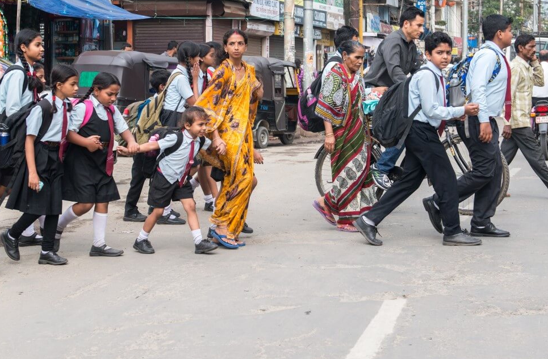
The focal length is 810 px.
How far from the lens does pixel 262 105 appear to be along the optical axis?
1655cm

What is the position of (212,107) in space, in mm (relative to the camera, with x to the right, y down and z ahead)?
(-516, -599, 6772)

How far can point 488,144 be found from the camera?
7.08 m

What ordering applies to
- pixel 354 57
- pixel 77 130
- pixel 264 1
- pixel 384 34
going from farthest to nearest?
pixel 384 34
pixel 264 1
pixel 354 57
pixel 77 130

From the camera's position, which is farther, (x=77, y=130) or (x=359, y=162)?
(x=359, y=162)

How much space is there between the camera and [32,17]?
18079 mm

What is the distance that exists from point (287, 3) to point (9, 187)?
46.3 ft

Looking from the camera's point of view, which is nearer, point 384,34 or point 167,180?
point 167,180

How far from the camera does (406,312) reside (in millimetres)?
4797

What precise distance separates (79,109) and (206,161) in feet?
3.94

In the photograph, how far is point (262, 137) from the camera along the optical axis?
1660cm

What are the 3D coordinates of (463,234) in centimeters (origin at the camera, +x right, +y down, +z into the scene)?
(158, 46, 683)

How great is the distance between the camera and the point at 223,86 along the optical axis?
678 cm

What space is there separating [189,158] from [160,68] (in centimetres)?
911

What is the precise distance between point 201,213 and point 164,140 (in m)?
2.41

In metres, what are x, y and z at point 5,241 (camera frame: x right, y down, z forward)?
(-2.07, 0.48, 6.23)

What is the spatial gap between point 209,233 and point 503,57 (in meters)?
2.97

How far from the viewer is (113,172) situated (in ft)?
41.7

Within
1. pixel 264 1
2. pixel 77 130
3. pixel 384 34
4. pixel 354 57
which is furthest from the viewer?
pixel 384 34

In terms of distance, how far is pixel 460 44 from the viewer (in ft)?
179

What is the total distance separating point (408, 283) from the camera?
549 cm

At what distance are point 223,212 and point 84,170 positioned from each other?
3.92 feet

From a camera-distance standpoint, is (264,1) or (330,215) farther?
(264,1)
